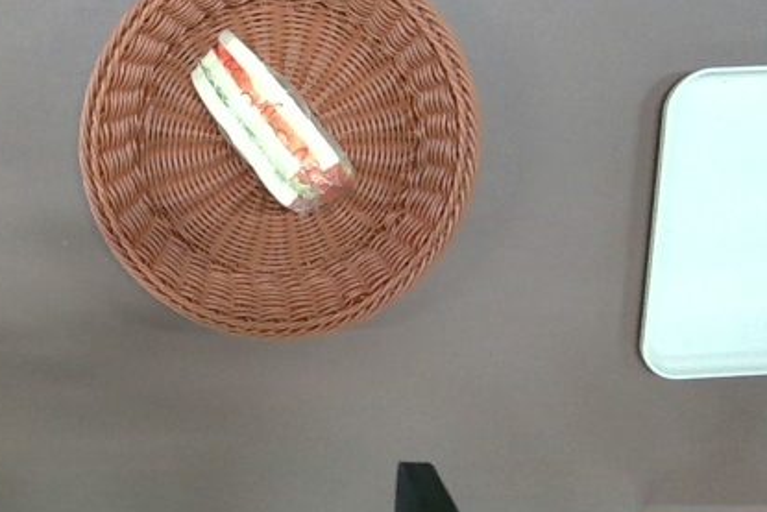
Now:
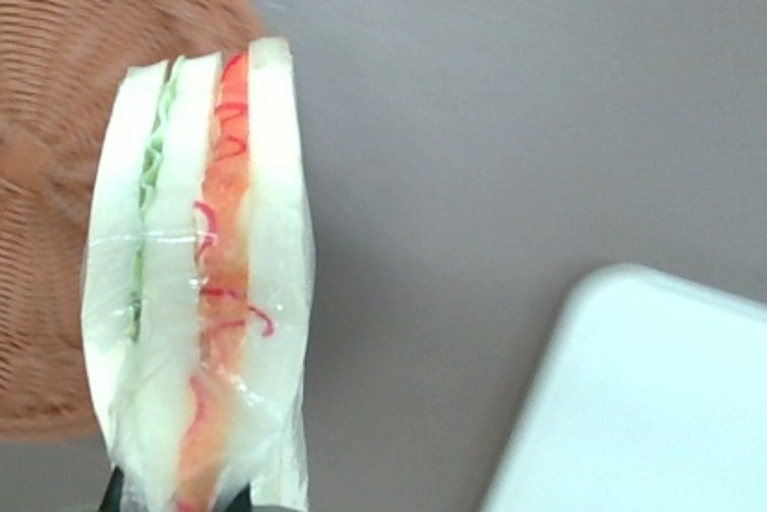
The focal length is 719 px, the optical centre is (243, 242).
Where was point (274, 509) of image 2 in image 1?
moved
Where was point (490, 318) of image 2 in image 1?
[610, 139]
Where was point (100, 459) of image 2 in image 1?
[375, 333]
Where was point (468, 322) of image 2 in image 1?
[596, 147]
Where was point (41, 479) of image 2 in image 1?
[338, 362]
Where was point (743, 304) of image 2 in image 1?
out of view
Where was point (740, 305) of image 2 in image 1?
out of view
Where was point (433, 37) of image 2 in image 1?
out of view
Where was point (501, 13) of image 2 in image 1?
out of view
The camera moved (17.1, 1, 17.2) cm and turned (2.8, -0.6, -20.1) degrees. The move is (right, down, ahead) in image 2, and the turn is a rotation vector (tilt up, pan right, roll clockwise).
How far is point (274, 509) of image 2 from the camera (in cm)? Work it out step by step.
Same point in image 1: it moved, so can't triangulate
Depth by eye ≈ 12.7 cm
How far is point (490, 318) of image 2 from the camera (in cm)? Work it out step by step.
Same point in image 1: (610, 139)
Lens distortion: small
Without the rotation = (610, 139) rotated by (-2.8, 0.6, 20.1) degrees = (626, 307)
Disparity in x = 626 - 490 = 136 px
Pixels from centre = 626 - 243 = 383 px
Depth = (focal length · move right - pixels from centre · move ahead) / disparity = (719 · 17.1 - 383 · 17.2) / 136 = (12294.9 - 6587.6) / 136 = 5707.3 / 136 = 42.0 cm
